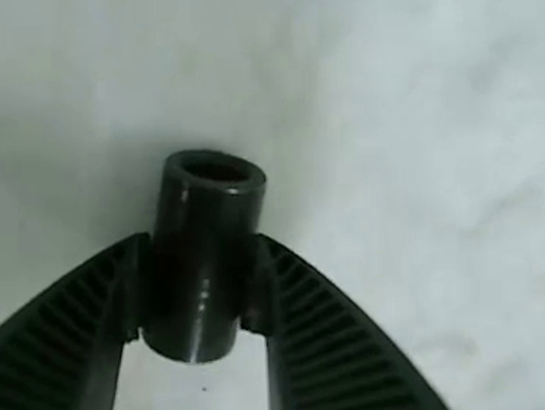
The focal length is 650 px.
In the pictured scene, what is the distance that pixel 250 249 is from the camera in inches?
4.48

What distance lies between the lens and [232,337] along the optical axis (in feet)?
0.395

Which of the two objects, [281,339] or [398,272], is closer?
[281,339]

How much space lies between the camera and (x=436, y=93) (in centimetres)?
11.8

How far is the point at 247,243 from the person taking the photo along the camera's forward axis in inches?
4.40

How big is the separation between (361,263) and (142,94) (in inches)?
2.11

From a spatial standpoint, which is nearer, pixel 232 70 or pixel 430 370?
pixel 232 70

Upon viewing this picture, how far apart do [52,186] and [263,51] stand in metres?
0.046

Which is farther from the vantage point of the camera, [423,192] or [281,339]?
[423,192]

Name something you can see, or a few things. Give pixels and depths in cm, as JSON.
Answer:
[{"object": "black sleeve", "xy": [205, 234], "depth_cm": 10.7}]

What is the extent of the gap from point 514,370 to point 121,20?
106 millimetres

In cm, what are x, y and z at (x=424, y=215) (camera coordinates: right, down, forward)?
(2.9, 0.2, 12.8)

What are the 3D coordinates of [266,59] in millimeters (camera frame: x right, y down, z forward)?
(-1, -25, 113)

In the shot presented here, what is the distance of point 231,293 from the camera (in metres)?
0.114

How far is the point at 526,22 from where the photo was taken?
115 millimetres

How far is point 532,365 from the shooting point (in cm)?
14.3

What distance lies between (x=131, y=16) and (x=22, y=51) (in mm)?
20

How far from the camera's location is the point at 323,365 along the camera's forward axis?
0.096 meters
